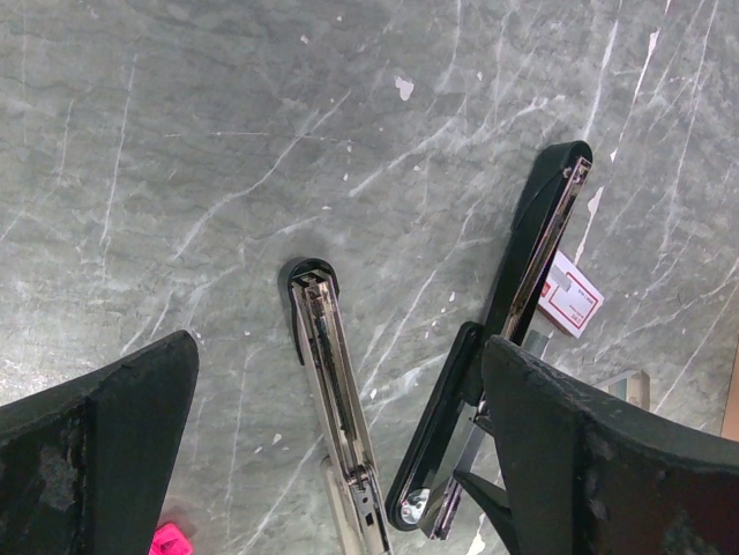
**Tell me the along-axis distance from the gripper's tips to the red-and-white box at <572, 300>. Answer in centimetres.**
14.2 centimetres along the approach axis.

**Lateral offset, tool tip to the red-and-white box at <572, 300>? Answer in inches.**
About 6.4 inches right, I think.

